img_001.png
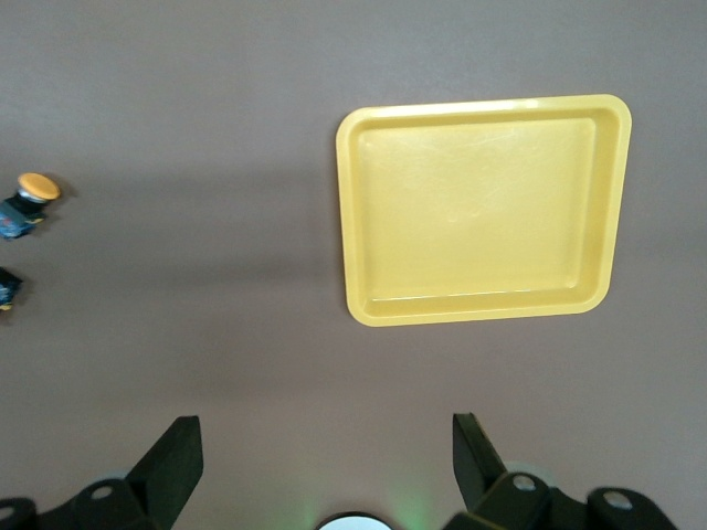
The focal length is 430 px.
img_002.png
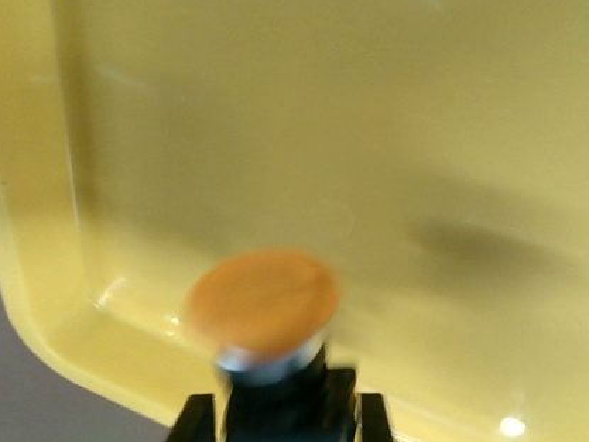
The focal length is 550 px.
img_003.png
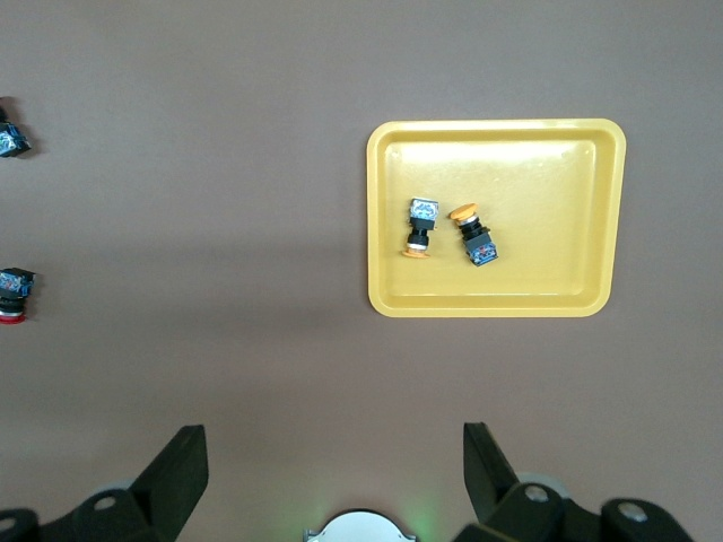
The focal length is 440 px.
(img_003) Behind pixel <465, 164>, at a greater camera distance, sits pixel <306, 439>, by ten centimetres.
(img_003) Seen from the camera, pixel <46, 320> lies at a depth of sixty-seven centimetres.
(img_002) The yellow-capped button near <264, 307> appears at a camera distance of thirteen centimetres.
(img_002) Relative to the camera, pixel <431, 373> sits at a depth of twenty-two centimetres.
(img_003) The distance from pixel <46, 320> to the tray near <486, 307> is sixty-seven centimetres.
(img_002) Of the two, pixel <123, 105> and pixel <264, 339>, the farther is pixel <123, 105>.
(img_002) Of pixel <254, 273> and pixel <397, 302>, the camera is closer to pixel <254, 273>.
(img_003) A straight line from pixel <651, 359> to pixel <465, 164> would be forty centimetres long.
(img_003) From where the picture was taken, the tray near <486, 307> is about sixty-two centimetres away.
